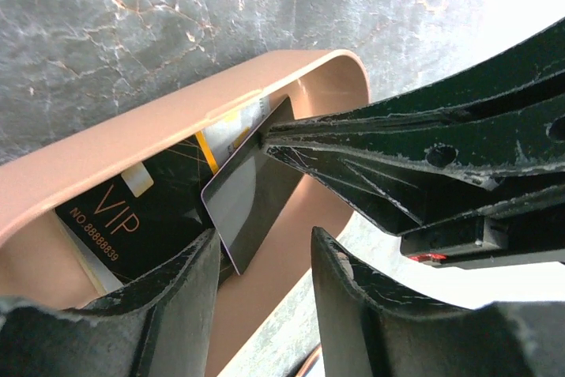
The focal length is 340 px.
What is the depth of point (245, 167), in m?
0.159
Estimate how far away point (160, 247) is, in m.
0.130
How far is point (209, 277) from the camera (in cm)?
11.5
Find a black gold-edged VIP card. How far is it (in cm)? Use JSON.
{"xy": [135, 217], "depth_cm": 11.9}
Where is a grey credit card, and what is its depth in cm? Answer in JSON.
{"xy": [246, 193], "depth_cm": 16.3}
